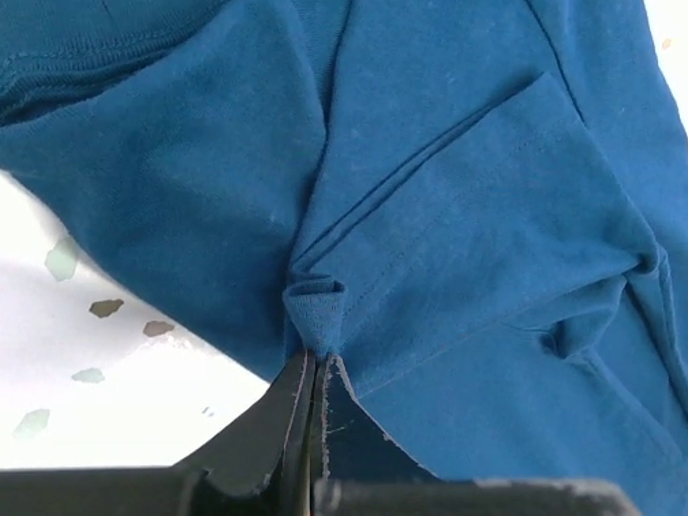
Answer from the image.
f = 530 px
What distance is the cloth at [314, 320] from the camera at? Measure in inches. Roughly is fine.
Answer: 6
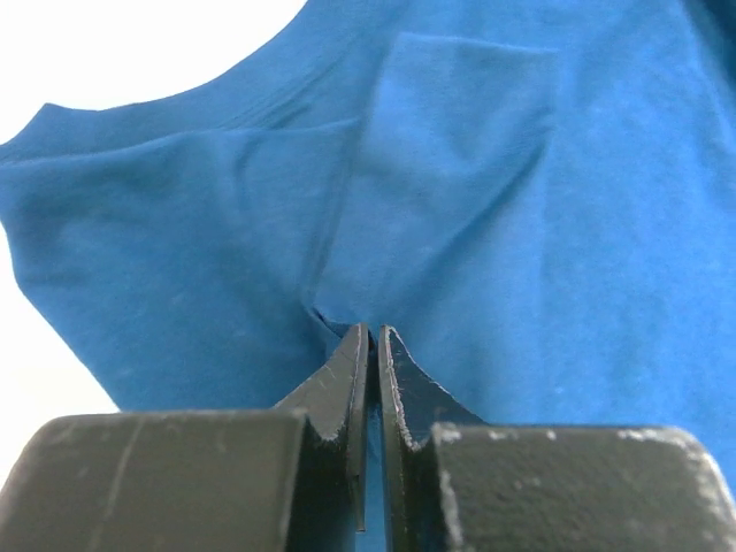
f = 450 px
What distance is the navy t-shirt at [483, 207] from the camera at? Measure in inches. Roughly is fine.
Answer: 7
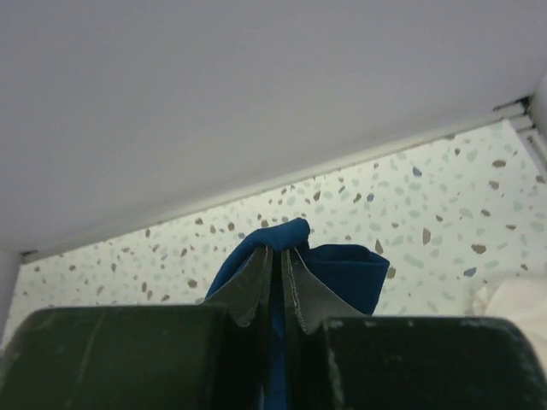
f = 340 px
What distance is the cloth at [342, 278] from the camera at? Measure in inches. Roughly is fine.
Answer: 6
